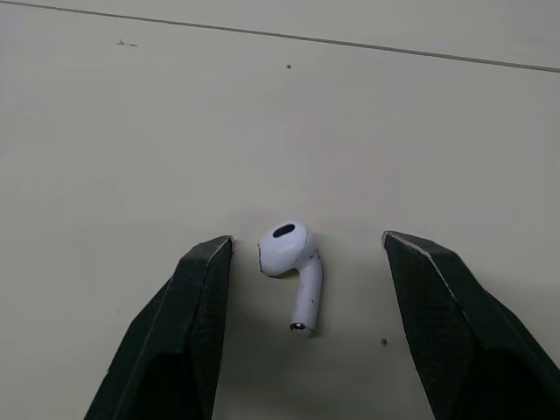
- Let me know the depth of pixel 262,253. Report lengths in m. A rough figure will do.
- 0.10 m
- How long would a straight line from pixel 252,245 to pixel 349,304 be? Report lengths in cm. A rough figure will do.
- 3 cm
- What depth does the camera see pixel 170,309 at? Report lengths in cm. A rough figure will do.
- 6 cm
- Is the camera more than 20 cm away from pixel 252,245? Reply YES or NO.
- NO
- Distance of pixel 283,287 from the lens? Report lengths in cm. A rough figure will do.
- 10 cm
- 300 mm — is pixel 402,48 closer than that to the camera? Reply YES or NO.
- YES
